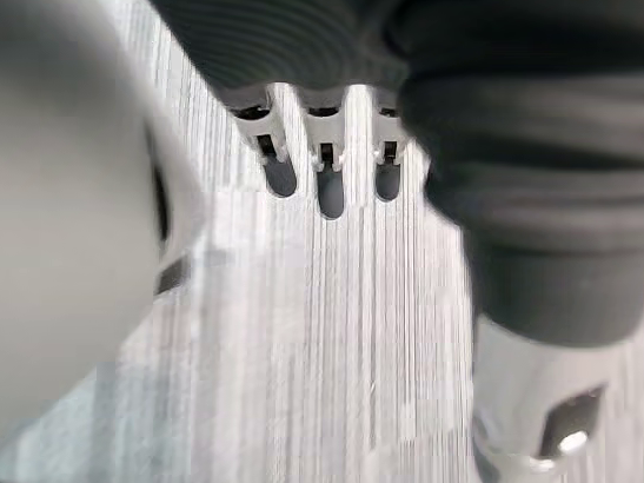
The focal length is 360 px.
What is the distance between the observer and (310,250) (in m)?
0.627

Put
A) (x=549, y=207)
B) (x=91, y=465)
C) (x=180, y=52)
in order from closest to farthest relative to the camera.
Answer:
(x=549, y=207) < (x=91, y=465) < (x=180, y=52)

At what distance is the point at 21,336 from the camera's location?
5.41 inches

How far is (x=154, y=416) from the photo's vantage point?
0.490 m

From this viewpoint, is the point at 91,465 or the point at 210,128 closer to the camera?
the point at 91,465

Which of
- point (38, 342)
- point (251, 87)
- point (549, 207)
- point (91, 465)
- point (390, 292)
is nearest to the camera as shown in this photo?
point (549, 207)

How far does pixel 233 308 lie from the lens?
55.4cm

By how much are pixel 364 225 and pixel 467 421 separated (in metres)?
0.495

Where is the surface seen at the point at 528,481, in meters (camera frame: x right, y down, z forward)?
(0.052, 0.061, 0.084)

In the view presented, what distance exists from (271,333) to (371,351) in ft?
0.664

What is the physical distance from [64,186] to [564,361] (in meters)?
0.169

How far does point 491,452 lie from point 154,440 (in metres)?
0.528

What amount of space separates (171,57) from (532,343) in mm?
633

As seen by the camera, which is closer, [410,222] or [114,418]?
[114,418]

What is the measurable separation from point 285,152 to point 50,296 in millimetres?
105

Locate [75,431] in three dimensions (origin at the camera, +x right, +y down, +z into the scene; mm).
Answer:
(-298, 233, 452)

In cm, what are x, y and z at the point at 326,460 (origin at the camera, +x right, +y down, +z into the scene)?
(0.9, 37.0, 58.9)

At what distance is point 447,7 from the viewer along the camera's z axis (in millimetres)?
40

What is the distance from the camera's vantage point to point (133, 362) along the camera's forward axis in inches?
19.21

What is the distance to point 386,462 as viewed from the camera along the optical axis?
642 mm

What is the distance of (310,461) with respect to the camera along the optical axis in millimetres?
576

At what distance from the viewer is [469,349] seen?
780 millimetres

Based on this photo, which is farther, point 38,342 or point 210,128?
point 210,128
